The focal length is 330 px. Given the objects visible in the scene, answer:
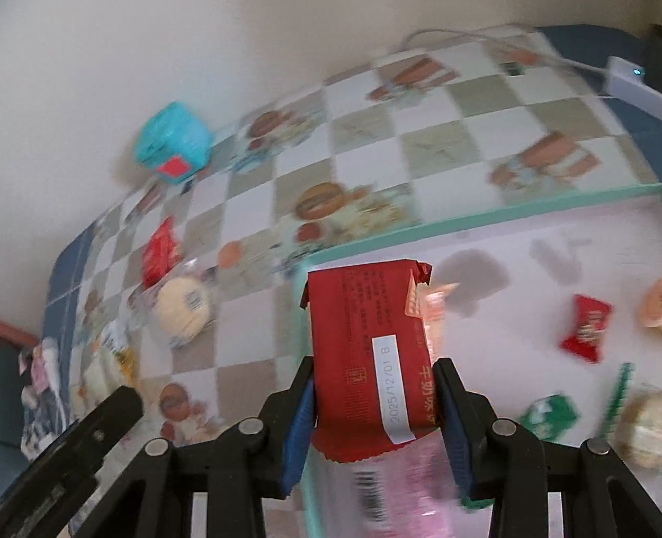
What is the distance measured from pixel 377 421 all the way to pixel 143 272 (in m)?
0.305

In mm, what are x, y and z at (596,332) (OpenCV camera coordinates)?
(157, 37, 144)

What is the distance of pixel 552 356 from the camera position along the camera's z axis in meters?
0.165

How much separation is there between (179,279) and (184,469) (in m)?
0.250

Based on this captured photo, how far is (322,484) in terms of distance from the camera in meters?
0.195

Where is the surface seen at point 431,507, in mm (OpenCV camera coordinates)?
(50, 129, 135)

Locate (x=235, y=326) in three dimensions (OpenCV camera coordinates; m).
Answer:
(-0.086, 0.051, 0.281)

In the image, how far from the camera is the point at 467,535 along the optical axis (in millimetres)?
141

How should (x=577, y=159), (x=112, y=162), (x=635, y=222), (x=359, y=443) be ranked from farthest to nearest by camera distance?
1. (x=112, y=162)
2. (x=577, y=159)
3. (x=635, y=222)
4. (x=359, y=443)

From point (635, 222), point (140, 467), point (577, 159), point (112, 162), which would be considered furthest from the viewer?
point (112, 162)

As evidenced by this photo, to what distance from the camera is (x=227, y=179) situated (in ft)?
1.232

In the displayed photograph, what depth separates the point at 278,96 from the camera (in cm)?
40.4

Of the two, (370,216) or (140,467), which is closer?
(140,467)

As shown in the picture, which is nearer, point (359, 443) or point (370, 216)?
point (359, 443)

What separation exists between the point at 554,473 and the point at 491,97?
326 millimetres

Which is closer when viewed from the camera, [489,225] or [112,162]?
[489,225]

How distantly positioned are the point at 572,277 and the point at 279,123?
360 millimetres

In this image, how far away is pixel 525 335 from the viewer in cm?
17.8

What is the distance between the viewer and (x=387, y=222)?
0.256 m

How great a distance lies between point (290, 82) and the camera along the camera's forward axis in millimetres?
387

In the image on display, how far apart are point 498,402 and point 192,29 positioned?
0.490m

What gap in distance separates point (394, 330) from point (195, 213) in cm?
34.4

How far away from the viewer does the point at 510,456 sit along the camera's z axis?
58 millimetres
